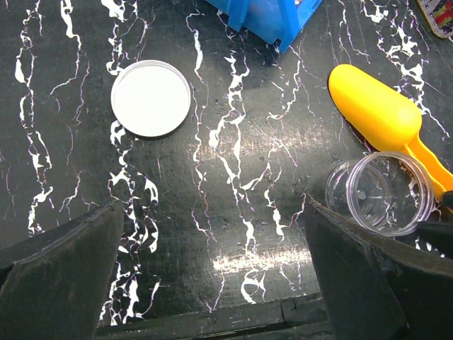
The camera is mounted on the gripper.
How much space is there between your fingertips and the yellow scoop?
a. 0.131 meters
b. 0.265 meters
b. 0.265 meters
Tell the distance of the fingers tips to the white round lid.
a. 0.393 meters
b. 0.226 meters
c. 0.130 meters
b. 0.226 meters
